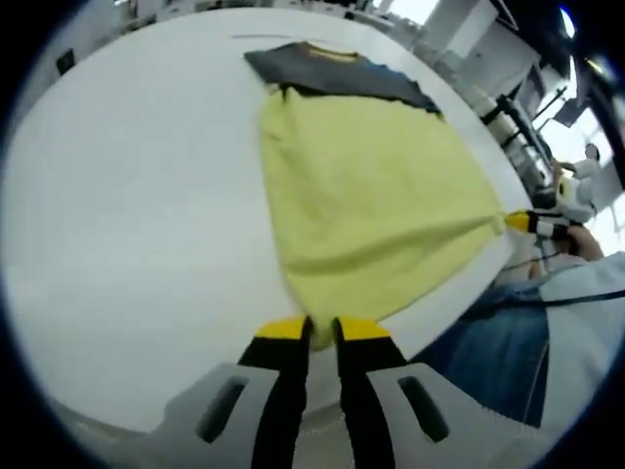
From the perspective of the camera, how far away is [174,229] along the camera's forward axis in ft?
0.384

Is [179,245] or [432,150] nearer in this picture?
[179,245]

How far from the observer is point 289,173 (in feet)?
0.513

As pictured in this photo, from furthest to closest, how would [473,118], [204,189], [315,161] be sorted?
[473,118], [315,161], [204,189]

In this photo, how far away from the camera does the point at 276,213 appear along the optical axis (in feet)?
0.466

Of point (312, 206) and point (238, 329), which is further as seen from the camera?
point (312, 206)

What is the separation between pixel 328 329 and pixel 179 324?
0.316 feet

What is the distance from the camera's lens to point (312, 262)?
0.135 m

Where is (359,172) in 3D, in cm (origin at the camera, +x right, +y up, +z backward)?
(3.5, 5.1, -17.9)

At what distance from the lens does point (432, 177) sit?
0.703 feet

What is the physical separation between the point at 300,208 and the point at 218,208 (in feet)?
0.194

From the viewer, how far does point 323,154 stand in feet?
0.570

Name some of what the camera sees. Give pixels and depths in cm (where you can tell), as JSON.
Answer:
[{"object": "dark grey shirt", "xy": [336, 72], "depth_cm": 24.9}, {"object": "smooth white tabletop", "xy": [127, 206]}, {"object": "soft yellow garment", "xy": [371, 201], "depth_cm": 16.9}]

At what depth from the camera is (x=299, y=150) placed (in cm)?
16.7

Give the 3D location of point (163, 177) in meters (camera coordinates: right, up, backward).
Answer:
(-0.125, 0.041, -0.127)

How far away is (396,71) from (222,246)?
47.7 cm

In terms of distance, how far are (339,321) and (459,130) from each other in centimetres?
44.7

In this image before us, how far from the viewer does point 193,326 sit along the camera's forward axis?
0.099 meters
